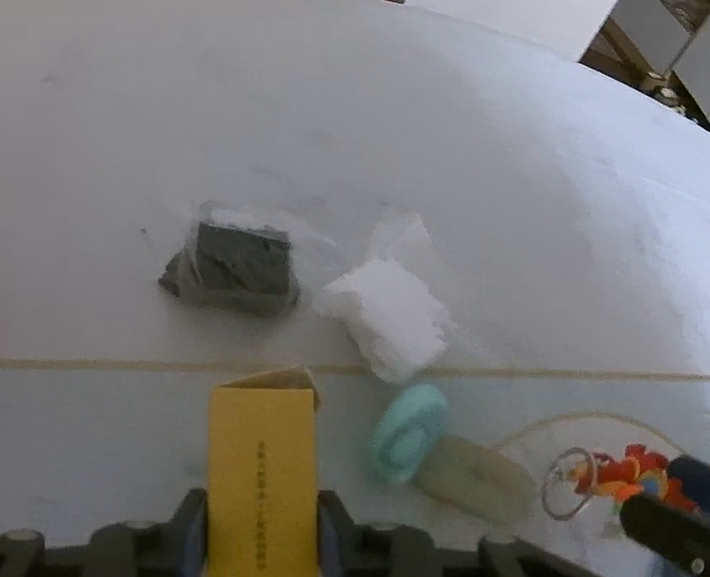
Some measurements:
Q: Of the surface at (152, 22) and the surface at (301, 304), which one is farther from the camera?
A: the surface at (152, 22)
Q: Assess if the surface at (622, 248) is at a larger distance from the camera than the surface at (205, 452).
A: yes
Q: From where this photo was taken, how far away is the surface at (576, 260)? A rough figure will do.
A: 28 cm
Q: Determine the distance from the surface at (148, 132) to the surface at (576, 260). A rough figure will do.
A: 23 cm
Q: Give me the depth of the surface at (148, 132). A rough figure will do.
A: 24 cm
